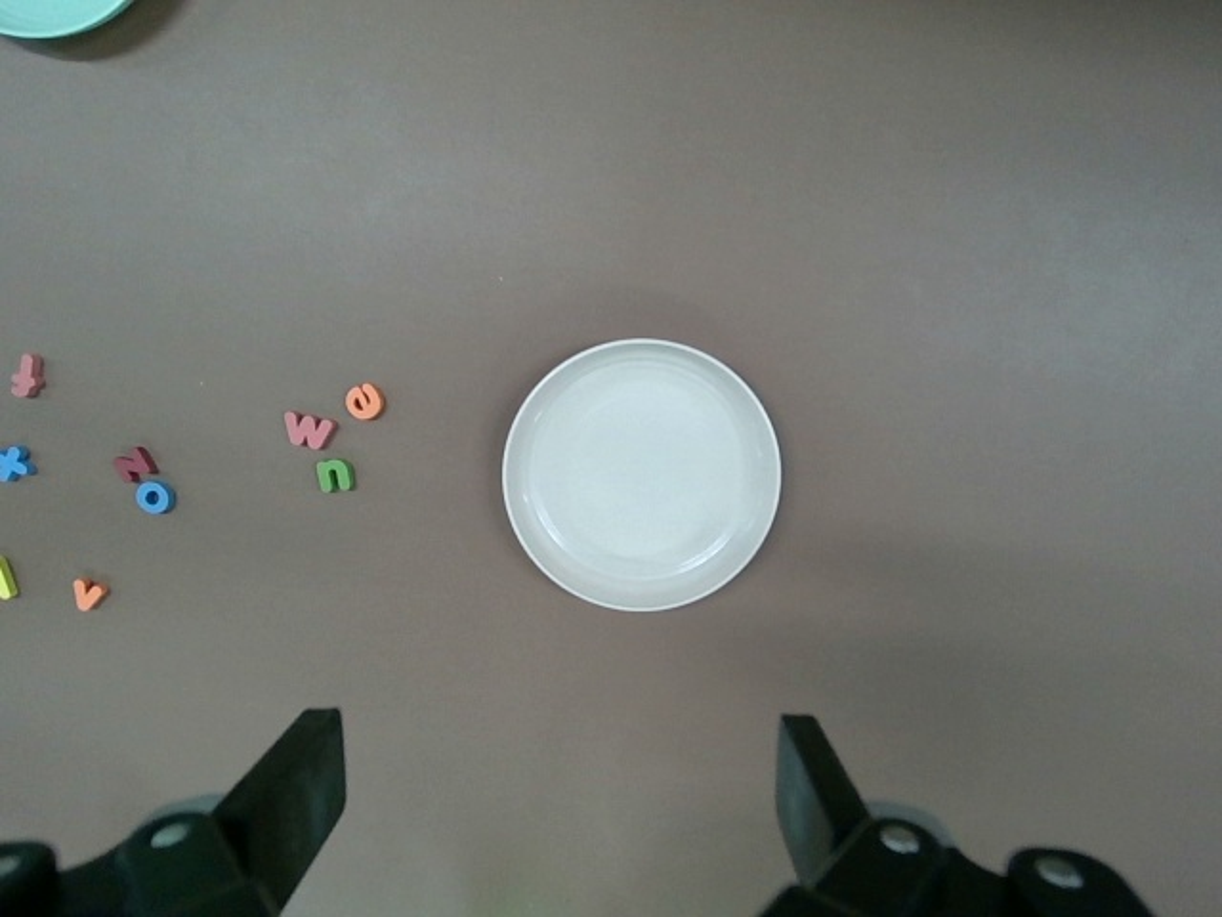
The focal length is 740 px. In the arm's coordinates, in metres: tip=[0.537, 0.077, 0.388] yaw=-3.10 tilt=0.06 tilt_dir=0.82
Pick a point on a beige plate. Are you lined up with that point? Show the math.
Beige plate: at (642, 476)
Going straight down, the gripper lands at: (617, 461)
Error right in the image ≈ 0.019 m
Error up in the image ≈ -0.012 m
Image right, in the arm's axes = (cos(yaw), sin(yaw)) = (cos(-3.10), sin(-3.10)) = (-0.999, -0.042)
Image up, in the arm's axes = (-sin(yaw), cos(yaw)) = (0.042, -0.999)
Move = error right × image right + error up × image up = 0.019 × (-0.999, -0.042) + (-0.012) × (0.042, -0.999) = (-0.019, 0.011) m
New position = tip + move = (0.537, 0.077) + (-0.019, 0.011) = (0.518, 0.088) m
Distance to move = √((-0.019)² + 0.011²) = 0.022 m
Lined up (within 0.02 m)? 0.022 ≥ 0.02, so no
